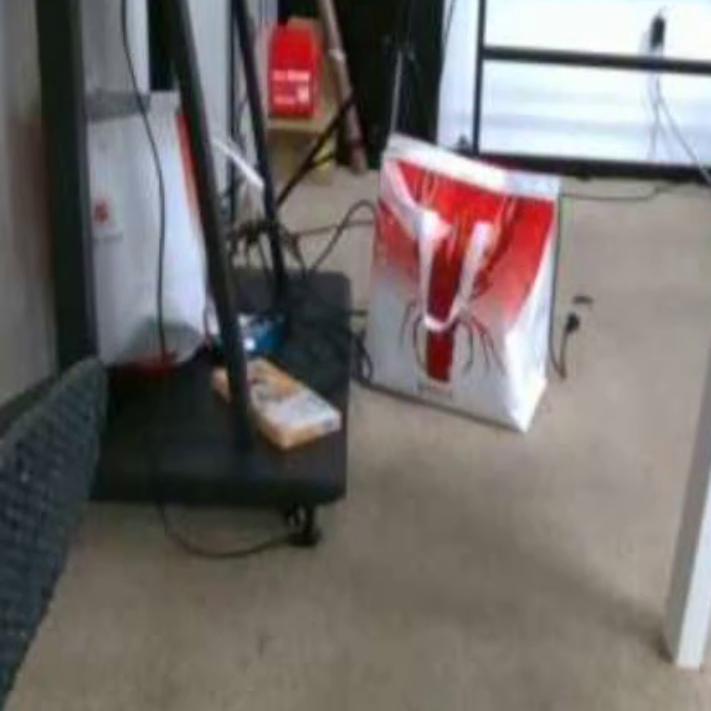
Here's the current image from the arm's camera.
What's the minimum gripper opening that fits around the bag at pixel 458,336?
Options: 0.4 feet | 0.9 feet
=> 0.9 feet
